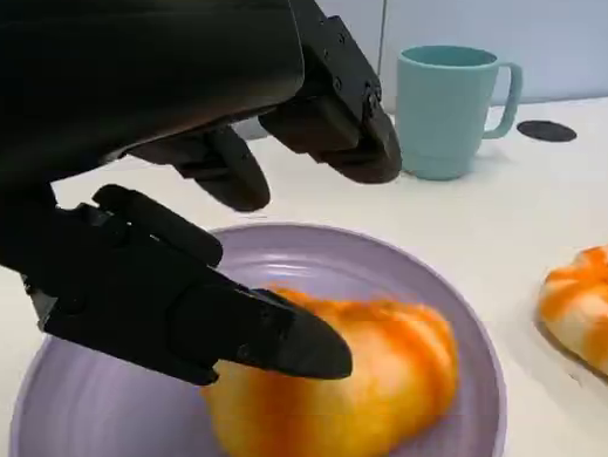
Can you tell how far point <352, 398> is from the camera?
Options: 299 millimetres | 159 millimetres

159 millimetres

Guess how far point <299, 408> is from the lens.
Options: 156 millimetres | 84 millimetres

156 millimetres

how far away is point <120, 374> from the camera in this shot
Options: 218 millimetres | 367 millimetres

218 millimetres

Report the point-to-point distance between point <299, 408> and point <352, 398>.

18 millimetres

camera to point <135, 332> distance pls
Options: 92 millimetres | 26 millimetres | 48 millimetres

92 millimetres

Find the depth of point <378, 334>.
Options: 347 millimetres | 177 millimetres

177 millimetres

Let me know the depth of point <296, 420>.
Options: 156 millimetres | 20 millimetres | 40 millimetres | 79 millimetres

156 millimetres

